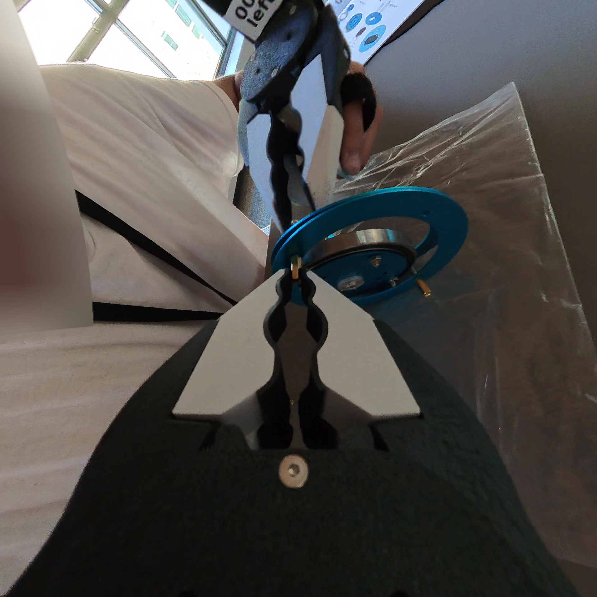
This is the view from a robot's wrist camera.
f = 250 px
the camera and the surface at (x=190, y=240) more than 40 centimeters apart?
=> No
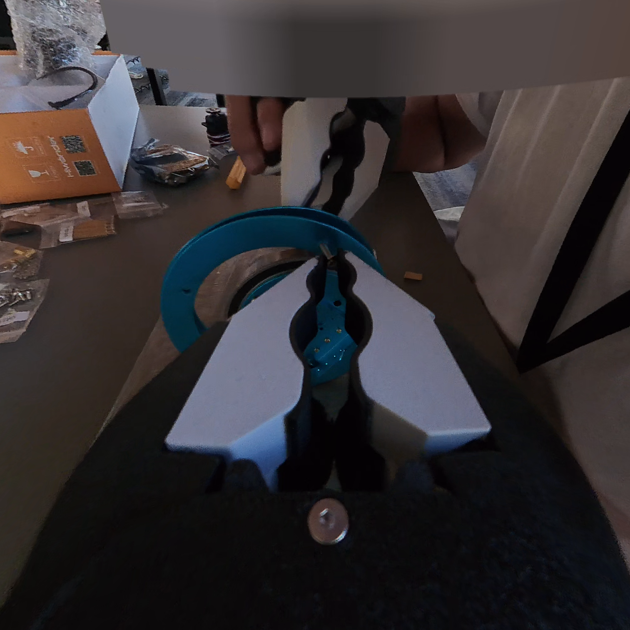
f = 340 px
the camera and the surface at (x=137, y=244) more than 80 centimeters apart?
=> No
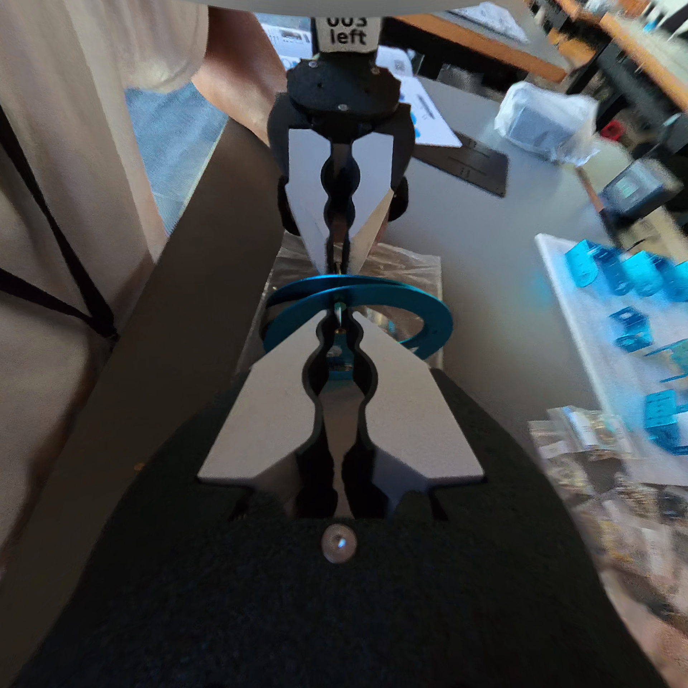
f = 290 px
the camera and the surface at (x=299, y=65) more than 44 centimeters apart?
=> No
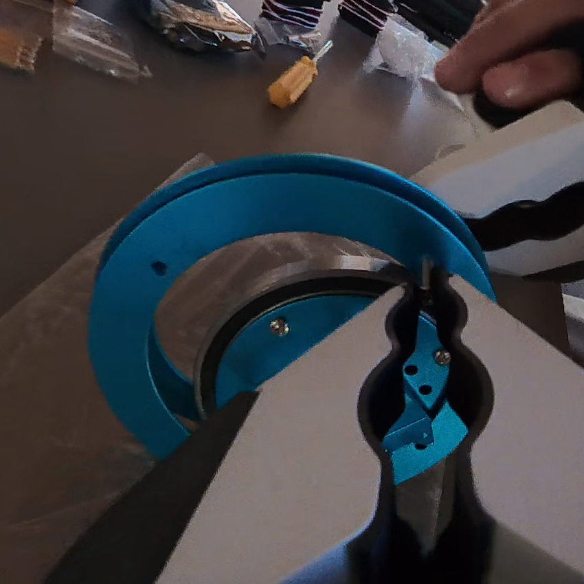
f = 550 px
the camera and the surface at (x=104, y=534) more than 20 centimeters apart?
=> No
